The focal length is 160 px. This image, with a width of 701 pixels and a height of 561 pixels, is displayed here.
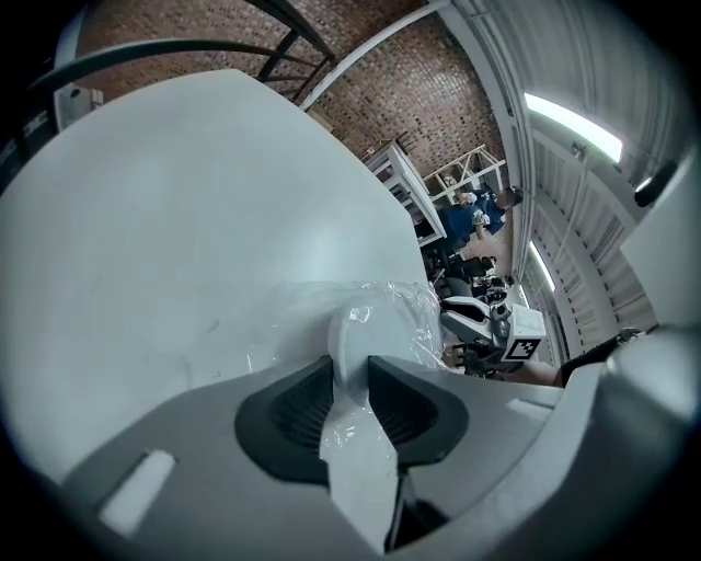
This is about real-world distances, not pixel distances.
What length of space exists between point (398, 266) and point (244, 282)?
0.853ft

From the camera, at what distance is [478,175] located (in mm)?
1764

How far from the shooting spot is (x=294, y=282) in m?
0.140

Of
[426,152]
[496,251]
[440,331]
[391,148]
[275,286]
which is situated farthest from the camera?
[496,251]

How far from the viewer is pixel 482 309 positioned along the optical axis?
26.4 cm

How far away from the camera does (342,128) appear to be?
1.924m

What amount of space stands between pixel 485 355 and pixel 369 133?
2850 mm

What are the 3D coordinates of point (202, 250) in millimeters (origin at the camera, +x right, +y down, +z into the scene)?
(-101, -18, 91)

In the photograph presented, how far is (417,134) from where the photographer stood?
6.307 feet

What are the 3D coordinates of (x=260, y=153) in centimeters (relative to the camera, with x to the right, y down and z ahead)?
(-10.3, -14.2, 15.1)

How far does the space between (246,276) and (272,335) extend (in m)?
0.048

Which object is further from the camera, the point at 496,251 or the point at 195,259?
the point at 496,251

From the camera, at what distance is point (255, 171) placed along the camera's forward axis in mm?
141

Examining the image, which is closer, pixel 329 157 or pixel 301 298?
pixel 301 298

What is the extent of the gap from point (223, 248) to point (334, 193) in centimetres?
18.3

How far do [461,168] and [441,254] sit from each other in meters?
1.555

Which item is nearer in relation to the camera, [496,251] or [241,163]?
[241,163]

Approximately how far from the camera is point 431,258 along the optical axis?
10.964 feet

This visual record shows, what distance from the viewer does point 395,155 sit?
3.604 ft

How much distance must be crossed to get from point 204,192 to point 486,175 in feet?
11.479

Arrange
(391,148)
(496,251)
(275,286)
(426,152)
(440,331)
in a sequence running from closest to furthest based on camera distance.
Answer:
(275,286), (440,331), (391,148), (426,152), (496,251)

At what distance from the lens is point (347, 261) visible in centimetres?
20.4

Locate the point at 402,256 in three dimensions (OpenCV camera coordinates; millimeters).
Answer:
(111, -43, 338)
